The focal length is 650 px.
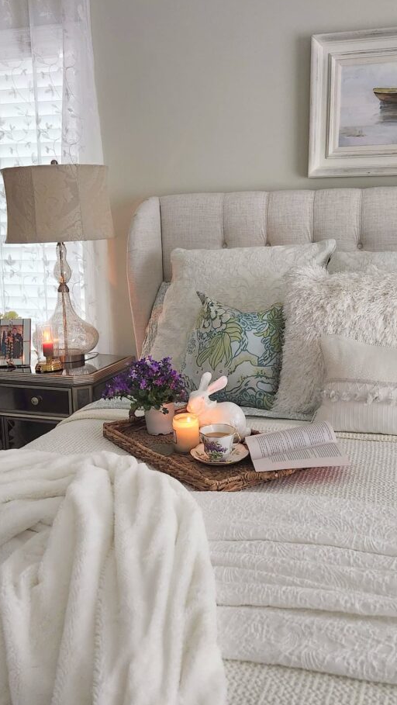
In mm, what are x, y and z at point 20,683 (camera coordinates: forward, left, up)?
(921, 251, -467)

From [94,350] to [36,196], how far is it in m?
0.91

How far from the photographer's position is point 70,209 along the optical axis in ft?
8.34

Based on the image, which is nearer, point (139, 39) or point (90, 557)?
point (90, 557)

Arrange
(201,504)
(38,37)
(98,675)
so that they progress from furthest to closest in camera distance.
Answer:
(38,37) > (201,504) > (98,675)

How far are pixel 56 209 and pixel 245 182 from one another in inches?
33.6

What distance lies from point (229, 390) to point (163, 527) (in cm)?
104

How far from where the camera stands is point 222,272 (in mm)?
2429

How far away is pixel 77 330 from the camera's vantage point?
279cm

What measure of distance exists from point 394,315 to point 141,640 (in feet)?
4.24

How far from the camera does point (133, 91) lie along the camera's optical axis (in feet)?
9.64

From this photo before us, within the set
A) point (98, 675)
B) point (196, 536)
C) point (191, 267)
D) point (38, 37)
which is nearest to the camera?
point (98, 675)

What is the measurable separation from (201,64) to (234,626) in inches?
97.6

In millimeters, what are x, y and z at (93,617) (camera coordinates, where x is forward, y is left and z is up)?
(980, 158, -399)

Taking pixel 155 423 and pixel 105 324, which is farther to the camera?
pixel 105 324

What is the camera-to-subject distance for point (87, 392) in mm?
2650

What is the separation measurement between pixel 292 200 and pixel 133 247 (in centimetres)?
70

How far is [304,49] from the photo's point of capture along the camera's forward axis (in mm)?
2669

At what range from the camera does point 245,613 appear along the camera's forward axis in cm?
102

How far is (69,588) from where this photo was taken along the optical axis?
3.33 ft

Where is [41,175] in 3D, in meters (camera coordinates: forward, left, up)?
(2.51, 0.61, 0.69)

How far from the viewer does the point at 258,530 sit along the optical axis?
1180 mm
